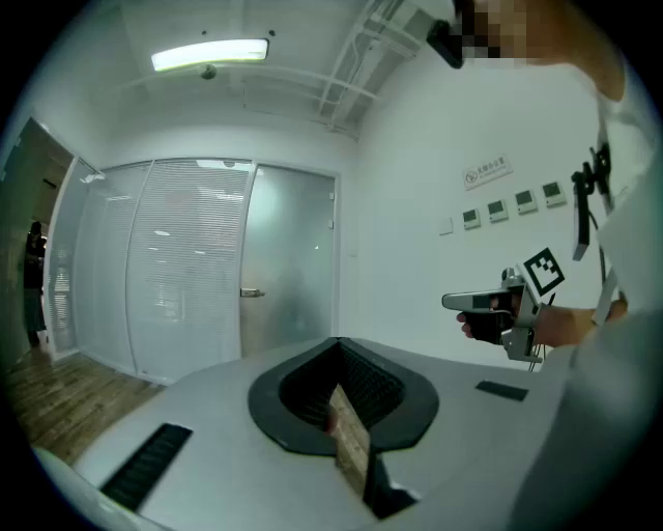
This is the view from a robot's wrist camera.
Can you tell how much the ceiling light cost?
No, the photo can't show its price.
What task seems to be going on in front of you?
Handling a flat brown object with a gripper
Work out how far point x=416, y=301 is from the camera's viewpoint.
Approx. 2.9ft
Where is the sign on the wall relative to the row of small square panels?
The sign is above the row of small square panels.
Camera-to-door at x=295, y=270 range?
Approx. 4.5ft
